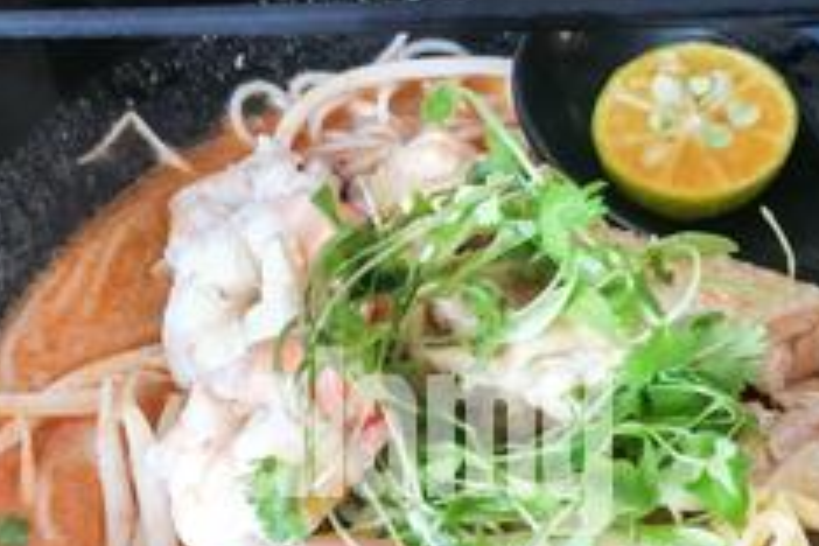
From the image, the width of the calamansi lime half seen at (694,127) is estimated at 27 millimeters.
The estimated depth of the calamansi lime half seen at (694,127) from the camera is 351 millimeters.
